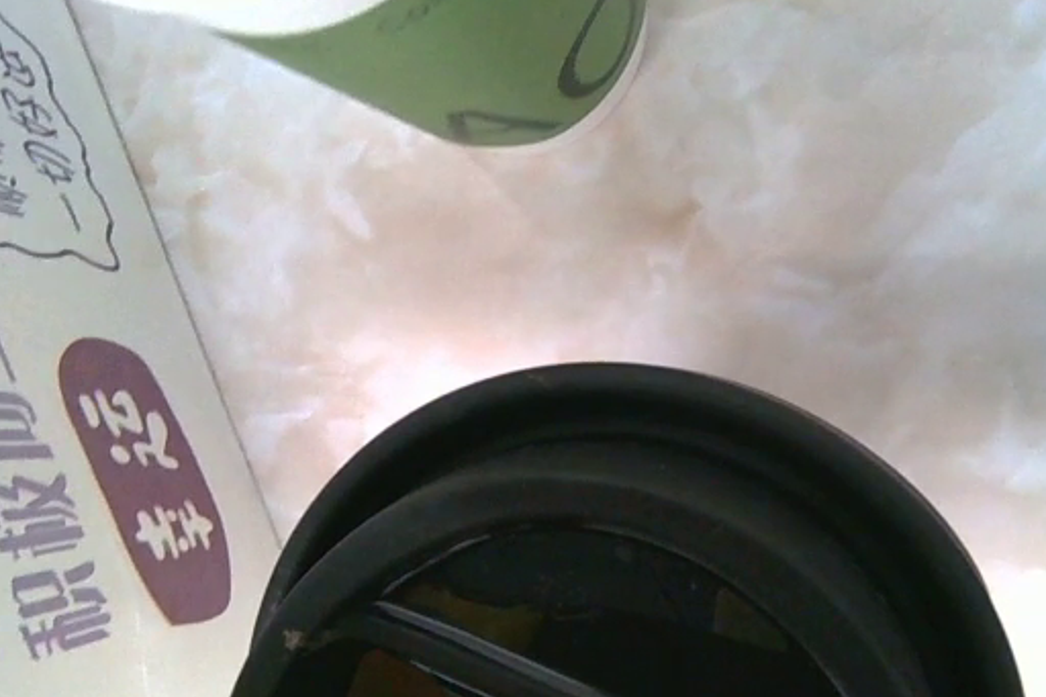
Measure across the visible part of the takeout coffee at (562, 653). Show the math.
Real span ≈ 7.3 cm
Edges: (250, 653), (1012, 653)
Apparent span = 1012 − 250 = 762 px
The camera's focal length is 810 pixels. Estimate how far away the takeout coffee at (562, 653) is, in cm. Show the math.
Depth = focal length × real span / apparent span = 810 × 7.3 / 762 = 7.8 cm
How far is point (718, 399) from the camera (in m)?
0.08
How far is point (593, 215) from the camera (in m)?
0.19
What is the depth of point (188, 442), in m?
0.20
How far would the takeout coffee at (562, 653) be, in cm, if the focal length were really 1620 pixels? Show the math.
Depth = focal length × real span / apparent span = 1620 × 7.3 / 762 = 15.5 cm
